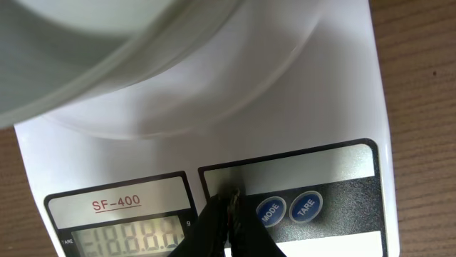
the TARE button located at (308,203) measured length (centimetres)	1.5
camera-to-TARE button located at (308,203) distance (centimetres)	9.1
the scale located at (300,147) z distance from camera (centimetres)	8.7
